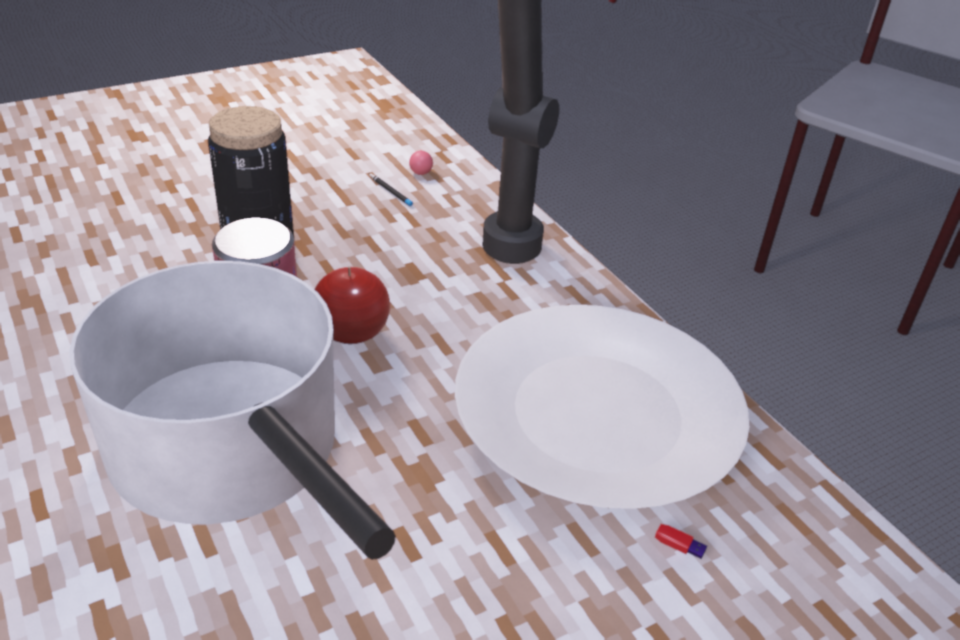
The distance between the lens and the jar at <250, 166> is 91.7 cm.
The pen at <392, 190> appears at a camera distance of 112.1 cm.
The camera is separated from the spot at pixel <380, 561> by 70.1 cm.
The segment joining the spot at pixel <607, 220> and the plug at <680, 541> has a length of 190.4 cm.
